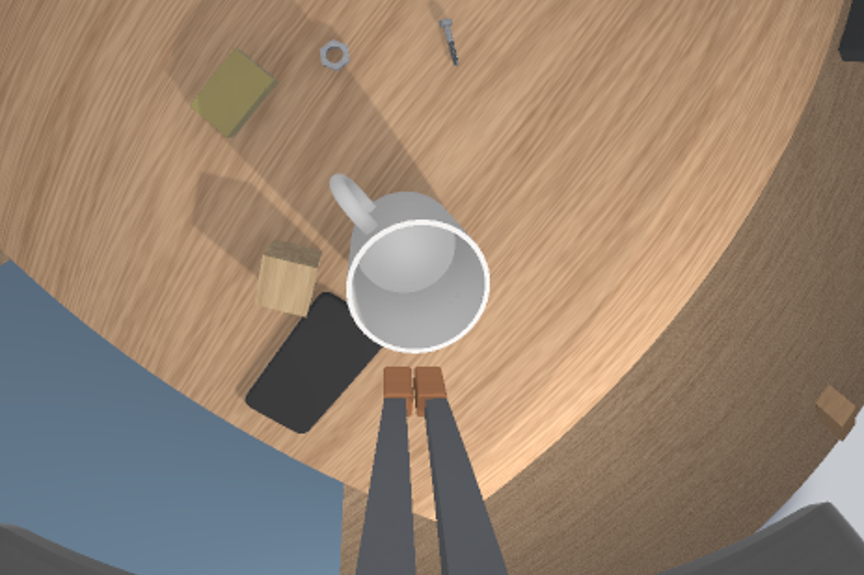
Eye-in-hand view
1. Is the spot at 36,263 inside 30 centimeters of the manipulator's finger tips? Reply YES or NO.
NO.
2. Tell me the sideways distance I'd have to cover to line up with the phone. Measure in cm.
Left: 6.9 centimeters.
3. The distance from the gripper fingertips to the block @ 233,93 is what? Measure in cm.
Roughly 22.7 centimeters.
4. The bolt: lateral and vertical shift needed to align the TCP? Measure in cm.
Right: 3.6 centimeters, up: 14.7 centimeters.
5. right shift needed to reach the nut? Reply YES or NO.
NO.
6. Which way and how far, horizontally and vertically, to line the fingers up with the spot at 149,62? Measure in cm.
Left: 19.1 centimeters, up: 14.5 centimeters.
